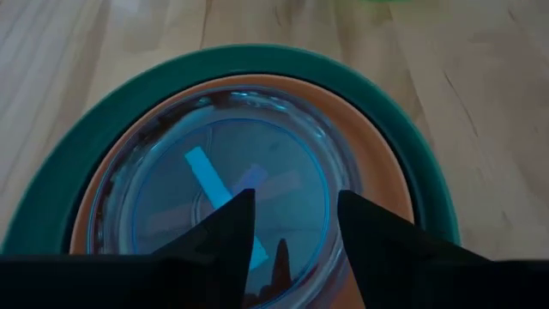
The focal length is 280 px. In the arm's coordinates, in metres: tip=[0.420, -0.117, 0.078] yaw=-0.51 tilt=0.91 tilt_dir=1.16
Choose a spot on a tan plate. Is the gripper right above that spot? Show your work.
Tan plate: pixel (382, 176)
Spot straight below the gripper: (308, 243)
Gap right in the picture ≈ 0.043 m
Gap up in the picture ≈ 0.028 m
Picture right, in the arm's axes = (cos(yaw), sin(yaw)) = (cos(-0.51), sin(-0.51)) = (0.873, -0.488)
Picture up, in the arm's axes = (-sin(yaw), cos(yaw)) = (0.488, 0.873)
Move = gap right × picture right + gap up × picture up = 0.043 × (0.873, -0.488) + 0.028 × (0.488, 0.873) = (0.051, 0.003) m
New position = tip + move = (0.420, -0.117) + (0.051, 0.003) = (0.471, -0.114) m
Distance to move = √(0.051² + 0.003²) = 0.051 m
Lined up (within 0.02 m)? 0.051 ≥ 0.02, so no
